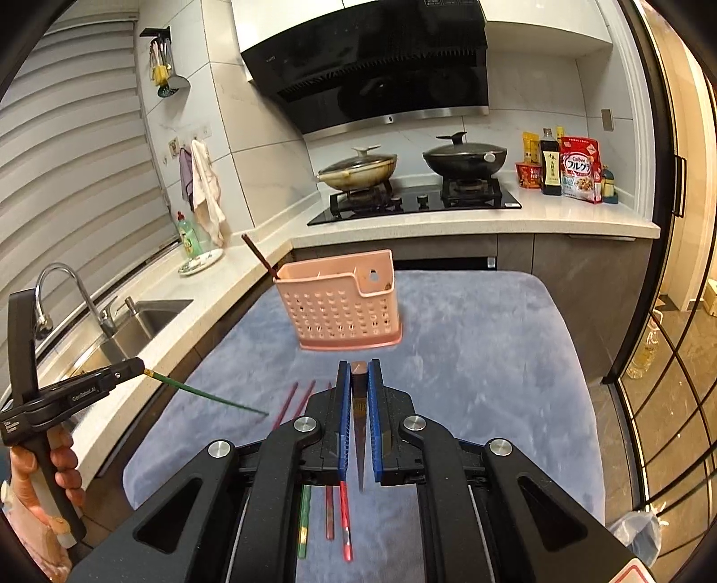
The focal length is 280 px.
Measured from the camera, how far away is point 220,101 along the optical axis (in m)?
0.698

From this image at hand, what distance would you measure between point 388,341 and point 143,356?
21.40 inches

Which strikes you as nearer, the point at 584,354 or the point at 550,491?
the point at 550,491

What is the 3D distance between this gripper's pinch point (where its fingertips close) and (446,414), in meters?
0.253

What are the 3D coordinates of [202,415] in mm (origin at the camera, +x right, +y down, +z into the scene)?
(-272, 196, 394)

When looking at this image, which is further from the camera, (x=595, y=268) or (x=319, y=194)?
(x=319, y=194)

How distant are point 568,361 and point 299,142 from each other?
1.403 m

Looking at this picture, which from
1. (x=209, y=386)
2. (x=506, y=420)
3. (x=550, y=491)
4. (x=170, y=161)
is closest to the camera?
(x=550, y=491)

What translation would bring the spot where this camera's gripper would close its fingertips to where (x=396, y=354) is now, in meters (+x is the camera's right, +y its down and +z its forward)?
(0.058, 0.050, 0.315)

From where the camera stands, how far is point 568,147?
712mm

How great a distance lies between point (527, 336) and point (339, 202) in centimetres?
91.5

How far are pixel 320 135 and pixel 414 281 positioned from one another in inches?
39.27

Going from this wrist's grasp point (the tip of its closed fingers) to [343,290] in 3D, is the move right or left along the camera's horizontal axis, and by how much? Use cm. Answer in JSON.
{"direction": "left", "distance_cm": 2.5}

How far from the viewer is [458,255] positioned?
31.77 inches

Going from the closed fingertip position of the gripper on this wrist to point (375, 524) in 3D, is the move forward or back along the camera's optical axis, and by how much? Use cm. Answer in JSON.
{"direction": "forward", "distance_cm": 9.7}

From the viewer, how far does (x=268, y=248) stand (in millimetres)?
887

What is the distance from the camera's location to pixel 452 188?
97.5cm

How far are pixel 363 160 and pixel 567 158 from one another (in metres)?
0.812

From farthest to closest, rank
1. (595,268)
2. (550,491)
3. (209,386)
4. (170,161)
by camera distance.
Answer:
(170,161) > (595,268) > (209,386) > (550,491)

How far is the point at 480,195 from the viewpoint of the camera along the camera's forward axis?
0.875 metres

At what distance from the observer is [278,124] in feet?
3.418

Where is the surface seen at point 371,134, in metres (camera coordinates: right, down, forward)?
(0.055, -0.804, 1.166)

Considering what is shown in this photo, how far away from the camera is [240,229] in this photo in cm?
97.2

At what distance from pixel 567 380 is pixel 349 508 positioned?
34.0 centimetres

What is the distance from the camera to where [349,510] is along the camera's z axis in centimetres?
24.6

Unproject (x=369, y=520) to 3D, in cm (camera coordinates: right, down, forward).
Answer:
(0.9, 23.7, 23.2)

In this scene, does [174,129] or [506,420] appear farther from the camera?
[174,129]
